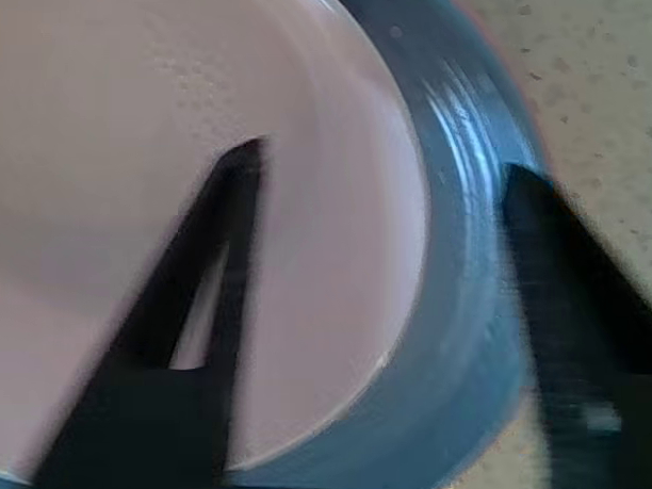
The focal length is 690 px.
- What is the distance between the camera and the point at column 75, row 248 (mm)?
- 180 mm
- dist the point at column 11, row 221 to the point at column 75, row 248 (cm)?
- 1.7 cm
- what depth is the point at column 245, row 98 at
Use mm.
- 158 mm
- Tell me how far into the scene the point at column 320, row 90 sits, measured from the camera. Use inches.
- 6.1 in
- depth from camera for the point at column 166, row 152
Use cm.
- 16.6 cm
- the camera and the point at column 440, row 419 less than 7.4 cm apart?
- no
